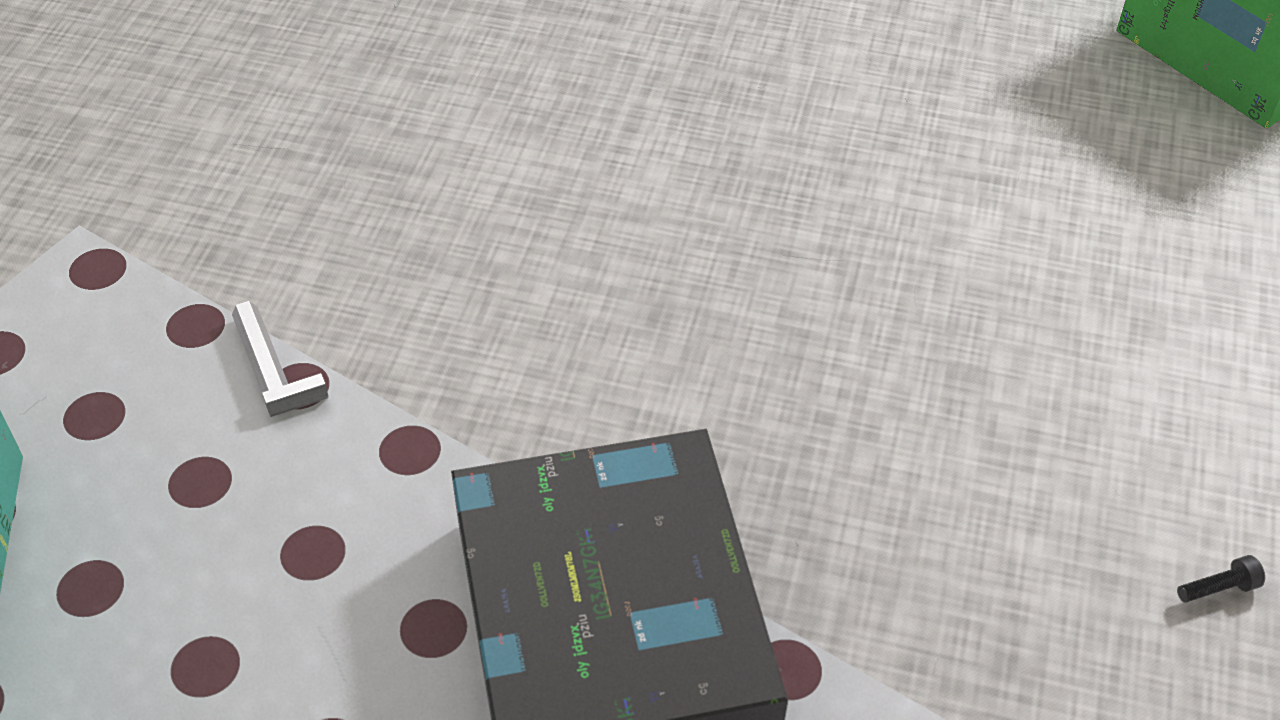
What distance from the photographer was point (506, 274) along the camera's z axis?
51.9cm

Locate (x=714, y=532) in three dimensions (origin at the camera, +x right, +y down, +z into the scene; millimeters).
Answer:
(20, 46, 422)

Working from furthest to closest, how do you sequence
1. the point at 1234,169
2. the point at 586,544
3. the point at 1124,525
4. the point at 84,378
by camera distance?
the point at 1234,169 > the point at 84,378 > the point at 1124,525 > the point at 586,544

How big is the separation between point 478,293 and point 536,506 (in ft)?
0.360

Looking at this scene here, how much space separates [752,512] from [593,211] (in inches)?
5.18

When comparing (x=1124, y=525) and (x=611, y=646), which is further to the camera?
(x=1124, y=525)

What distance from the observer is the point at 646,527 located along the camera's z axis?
42.2 cm

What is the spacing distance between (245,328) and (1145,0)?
13.54 inches

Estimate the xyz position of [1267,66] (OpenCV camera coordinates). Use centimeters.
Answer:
(21.9, -10.3, 55.3)

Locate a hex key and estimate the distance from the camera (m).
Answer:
(271, 367), 0.483 m

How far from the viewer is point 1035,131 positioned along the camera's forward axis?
56.6cm

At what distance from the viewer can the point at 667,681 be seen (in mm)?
393

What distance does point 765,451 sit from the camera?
475mm

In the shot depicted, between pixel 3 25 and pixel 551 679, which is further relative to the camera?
pixel 3 25

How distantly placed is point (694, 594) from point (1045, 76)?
10.90 inches

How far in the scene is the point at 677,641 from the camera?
401mm

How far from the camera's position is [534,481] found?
16.99 inches

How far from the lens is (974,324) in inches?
19.99
